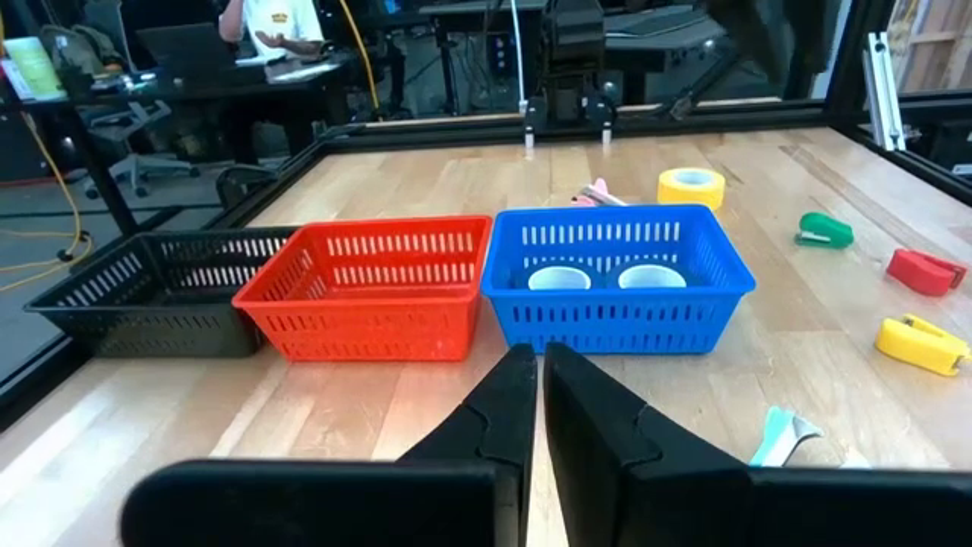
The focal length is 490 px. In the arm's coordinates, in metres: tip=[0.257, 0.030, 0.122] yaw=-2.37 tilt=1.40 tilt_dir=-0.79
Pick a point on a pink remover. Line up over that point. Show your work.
Pink remover: pixel (597, 193)
Where the gripper would land: below the picture
Gap right in the picture ~ 0.089 m
Gap up in the picture ~ 0.377 m
Picture right, in the arm's axes = (cos(yaw), sin(yaw)) = (cos(-2.37), sin(-2.37)) = (-0.717, -0.697)
Picture up, in the arm's axes = (-sin(yaw), cos(yaw)) = (0.697, -0.717)
Move = gap right * picture right + gap up * picture up = 0.089 * (-0.717, -0.697) + 0.377 * (0.697, -0.717) = (0.199, -0.332) m
Target = tip + move = (0.257, 0.030) + (0.199, -0.332) = (0.456, -0.302) m
Distance to move = sqrt(0.199**2 + (-0.332)**2) = 0.387 m
Lined up already (within 0.02 m)? 0.387 >= 0.02, so no
